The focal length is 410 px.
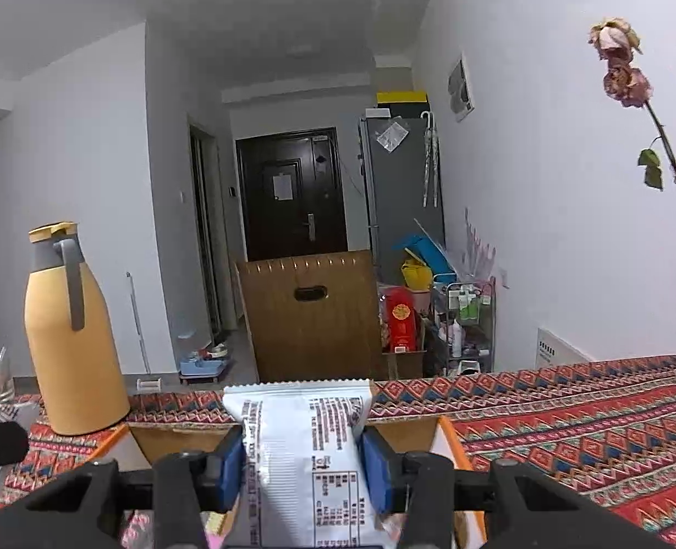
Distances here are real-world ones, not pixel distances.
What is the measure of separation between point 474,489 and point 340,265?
111.1 cm

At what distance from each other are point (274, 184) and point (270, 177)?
0.099 metres

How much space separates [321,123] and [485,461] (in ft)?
15.290

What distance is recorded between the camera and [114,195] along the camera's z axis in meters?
2.535

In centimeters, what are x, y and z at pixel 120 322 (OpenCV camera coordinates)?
(-156.7, 30.9, 264.6)

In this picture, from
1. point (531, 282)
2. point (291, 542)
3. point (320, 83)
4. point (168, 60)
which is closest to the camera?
point (291, 542)

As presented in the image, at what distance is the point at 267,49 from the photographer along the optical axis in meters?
3.393

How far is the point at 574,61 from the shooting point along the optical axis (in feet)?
3.083

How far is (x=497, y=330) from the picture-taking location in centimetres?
191.8

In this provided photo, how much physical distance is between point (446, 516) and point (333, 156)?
15.887 ft

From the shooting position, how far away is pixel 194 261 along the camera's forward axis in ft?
10.722

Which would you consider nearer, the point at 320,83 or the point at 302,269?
the point at 302,269

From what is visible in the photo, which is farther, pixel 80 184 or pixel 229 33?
pixel 229 33

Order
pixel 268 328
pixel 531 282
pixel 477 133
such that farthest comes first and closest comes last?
1. pixel 477 133
2. pixel 531 282
3. pixel 268 328

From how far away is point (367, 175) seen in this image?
2966 mm

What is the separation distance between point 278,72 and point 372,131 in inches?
69.96

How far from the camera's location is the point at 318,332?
1.140 meters

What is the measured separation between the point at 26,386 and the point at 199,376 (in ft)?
5.511

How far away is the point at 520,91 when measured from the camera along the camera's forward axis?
135.9 centimetres

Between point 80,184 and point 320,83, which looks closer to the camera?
point 80,184

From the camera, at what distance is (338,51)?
140.65 inches

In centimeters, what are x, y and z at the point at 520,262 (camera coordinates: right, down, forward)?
(76.7, -7.2, 160.8)

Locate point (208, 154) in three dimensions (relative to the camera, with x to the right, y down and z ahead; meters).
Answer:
(-1.265, -1.242, 3.870)
